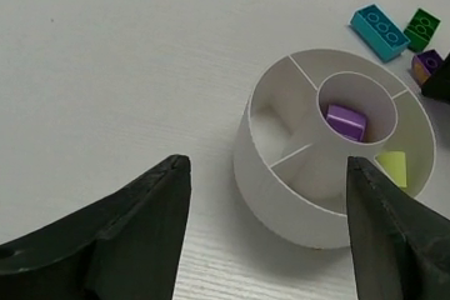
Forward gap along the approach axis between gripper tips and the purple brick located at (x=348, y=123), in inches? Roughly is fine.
6
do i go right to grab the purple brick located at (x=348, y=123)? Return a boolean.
True
